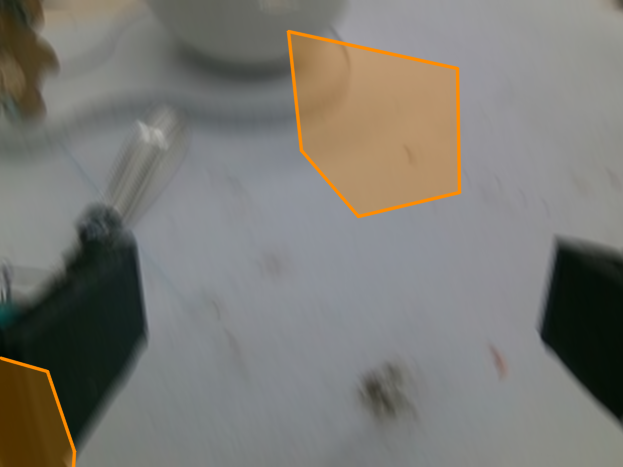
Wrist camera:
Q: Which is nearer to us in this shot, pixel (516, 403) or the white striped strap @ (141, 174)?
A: Pixel (516, 403) is nearer.
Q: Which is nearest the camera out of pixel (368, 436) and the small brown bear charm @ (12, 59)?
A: Pixel (368, 436), I think.
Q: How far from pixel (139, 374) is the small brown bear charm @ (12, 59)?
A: About 6.1 in, straight-line.
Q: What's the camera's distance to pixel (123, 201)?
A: Its depth is about 7.7 in.
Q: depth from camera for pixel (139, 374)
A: The camera is 6.1 in from pixel (139, 374).
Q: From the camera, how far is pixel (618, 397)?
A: Its depth is about 3.1 in.
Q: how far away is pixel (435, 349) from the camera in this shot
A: Depth: 7.2 in.
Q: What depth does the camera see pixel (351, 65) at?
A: 13.2 in from the camera.
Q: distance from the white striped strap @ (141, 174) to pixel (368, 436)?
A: Estimated: 6.0 in.
